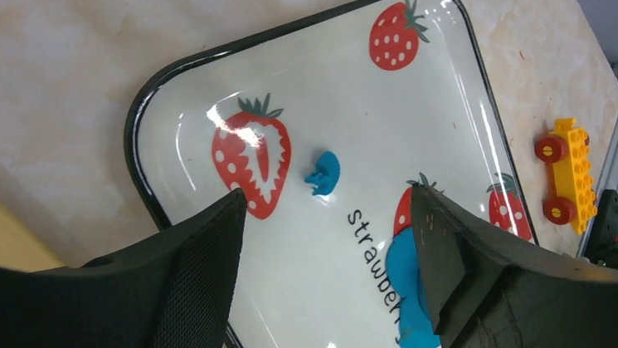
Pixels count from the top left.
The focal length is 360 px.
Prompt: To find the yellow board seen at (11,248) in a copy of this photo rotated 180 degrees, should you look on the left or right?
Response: right

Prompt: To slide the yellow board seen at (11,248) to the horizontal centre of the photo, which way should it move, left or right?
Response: right

